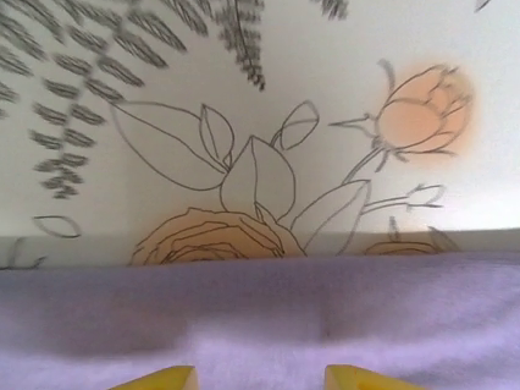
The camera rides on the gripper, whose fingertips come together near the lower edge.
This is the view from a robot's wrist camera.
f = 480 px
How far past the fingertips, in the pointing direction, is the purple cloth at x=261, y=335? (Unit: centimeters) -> about 1.2 centimeters
